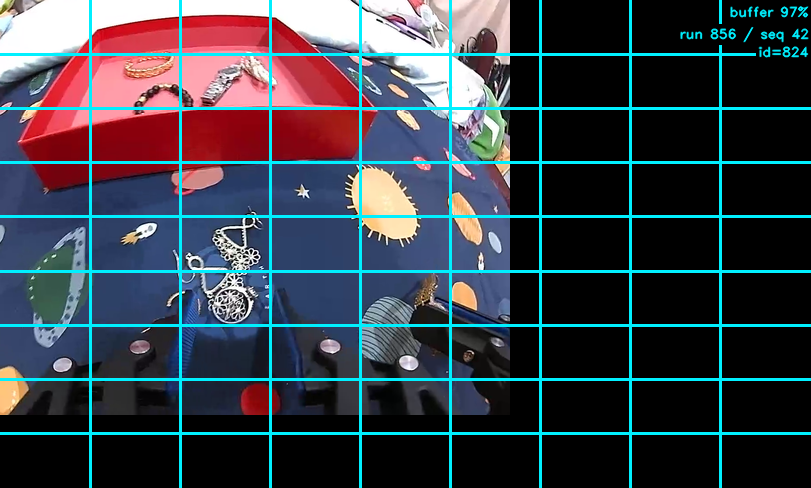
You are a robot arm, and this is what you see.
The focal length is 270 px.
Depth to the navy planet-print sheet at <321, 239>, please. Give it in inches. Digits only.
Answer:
6.4
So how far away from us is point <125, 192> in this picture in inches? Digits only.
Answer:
6.3
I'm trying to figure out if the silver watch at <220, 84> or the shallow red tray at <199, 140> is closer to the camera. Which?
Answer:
shallow red tray
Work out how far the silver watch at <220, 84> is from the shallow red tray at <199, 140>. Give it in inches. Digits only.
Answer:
4.3
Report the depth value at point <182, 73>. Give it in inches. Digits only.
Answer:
10.3
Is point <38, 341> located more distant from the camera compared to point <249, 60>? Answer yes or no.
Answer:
No.
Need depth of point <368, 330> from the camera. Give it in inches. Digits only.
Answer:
5.2
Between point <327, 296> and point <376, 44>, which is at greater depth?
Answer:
point <376, 44>
